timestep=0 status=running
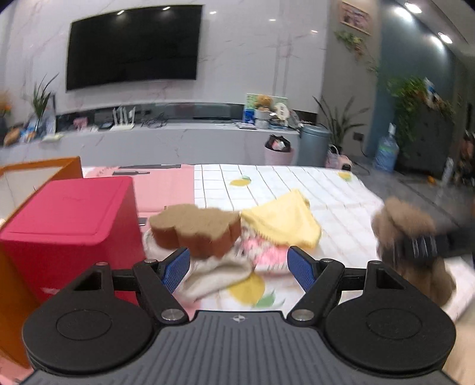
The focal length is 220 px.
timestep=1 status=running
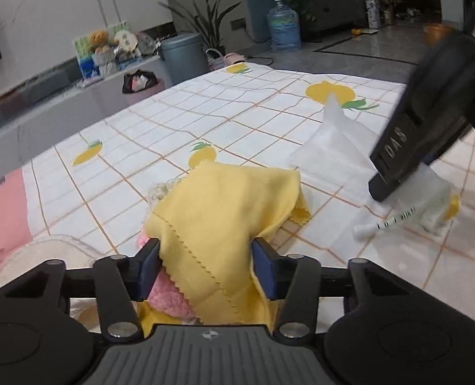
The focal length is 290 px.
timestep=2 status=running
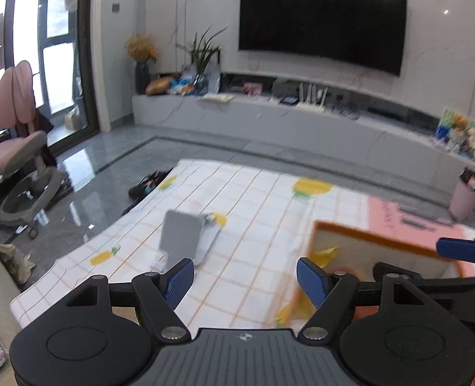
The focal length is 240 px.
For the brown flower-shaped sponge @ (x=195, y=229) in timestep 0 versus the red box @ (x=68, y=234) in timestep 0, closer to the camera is the red box.
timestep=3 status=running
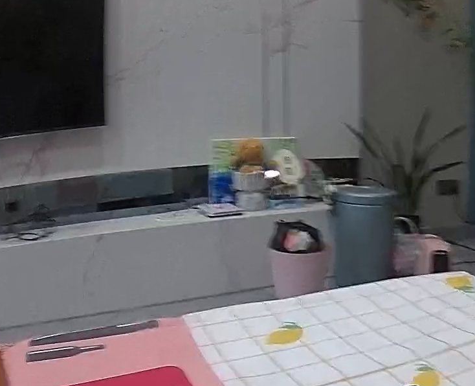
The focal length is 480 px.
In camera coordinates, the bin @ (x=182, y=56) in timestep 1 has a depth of 1.5 meters.
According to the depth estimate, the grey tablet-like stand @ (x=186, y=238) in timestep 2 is 0.3 meters from the camera.
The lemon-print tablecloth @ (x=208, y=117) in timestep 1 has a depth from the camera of 0.4 meters.
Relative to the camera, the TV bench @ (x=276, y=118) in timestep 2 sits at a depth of 1.6 meters.
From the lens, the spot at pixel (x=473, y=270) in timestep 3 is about 2.0 meters away.
